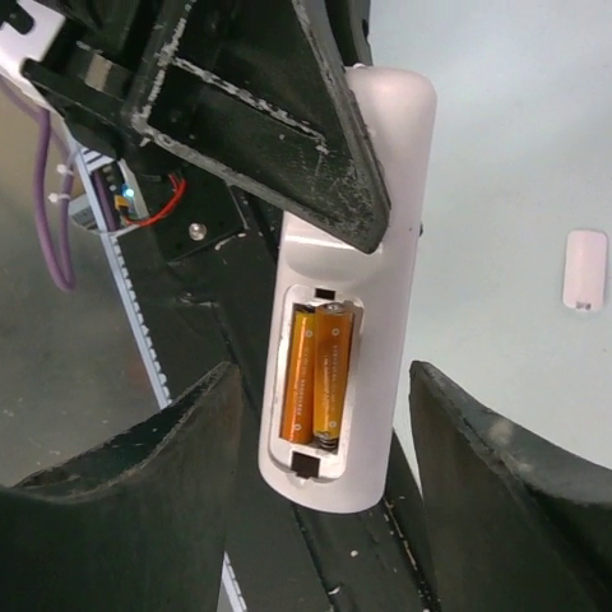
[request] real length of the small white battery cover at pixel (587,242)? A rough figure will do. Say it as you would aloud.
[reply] fifty-nine millimetres
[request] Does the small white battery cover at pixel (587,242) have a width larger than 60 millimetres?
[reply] nope
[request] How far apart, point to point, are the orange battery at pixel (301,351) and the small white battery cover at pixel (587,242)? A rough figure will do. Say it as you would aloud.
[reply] three hundred eight millimetres
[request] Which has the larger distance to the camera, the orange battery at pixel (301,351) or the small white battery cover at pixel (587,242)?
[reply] the small white battery cover
